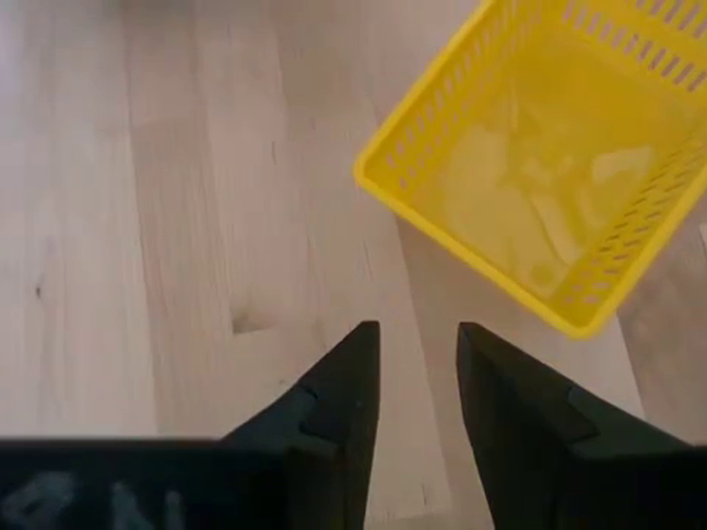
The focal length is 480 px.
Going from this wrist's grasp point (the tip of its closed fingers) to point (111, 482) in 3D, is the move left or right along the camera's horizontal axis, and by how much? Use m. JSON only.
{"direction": "left", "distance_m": 0.033}

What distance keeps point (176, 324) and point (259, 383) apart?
5.4 cm

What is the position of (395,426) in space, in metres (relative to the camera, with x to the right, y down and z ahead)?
(0.019, 0.074, 0.218)

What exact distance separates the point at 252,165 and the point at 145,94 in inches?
3.21

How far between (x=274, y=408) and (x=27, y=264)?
262 mm

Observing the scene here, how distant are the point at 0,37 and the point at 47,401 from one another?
226 millimetres

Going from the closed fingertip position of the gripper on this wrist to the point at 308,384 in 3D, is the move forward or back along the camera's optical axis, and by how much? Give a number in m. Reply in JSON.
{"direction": "back", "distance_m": 0.036}

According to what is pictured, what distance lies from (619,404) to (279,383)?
15.5cm

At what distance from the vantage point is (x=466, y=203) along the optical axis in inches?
9.12

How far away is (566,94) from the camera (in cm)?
23.3

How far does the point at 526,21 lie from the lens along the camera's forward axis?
220mm

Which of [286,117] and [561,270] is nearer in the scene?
[561,270]

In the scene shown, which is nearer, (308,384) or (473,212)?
(308,384)

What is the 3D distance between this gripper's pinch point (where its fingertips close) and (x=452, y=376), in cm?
12.0

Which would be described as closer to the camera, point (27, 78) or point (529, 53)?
point (529, 53)

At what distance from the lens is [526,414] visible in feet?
0.22

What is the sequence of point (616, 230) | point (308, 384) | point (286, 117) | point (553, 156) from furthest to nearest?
point (286, 117) > point (553, 156) > point (616, 230) > point (308, 384)

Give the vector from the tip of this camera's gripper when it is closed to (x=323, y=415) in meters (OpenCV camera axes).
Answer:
(-0.020, 0.001, -0.046)

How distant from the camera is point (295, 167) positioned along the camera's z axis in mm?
251

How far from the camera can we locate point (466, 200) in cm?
23.2

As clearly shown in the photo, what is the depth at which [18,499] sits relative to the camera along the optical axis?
3.5 centimetres

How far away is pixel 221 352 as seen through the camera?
239 mm

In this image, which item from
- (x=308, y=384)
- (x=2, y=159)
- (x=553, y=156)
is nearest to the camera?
(x=308, y=384)

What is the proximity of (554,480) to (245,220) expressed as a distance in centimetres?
21.3

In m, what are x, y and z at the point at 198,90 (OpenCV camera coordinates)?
(-0.087, -0.098, 0.270)

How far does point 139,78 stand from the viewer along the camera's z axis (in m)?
0.28

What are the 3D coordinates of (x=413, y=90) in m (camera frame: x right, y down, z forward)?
(0.024, -0.069, 0.187)
